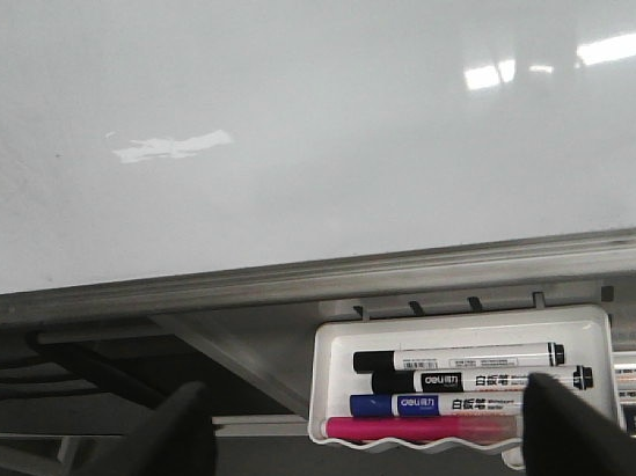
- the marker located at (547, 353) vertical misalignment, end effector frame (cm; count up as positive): -11.3
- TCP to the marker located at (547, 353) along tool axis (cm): 22.8
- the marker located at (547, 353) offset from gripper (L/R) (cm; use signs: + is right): 12.2
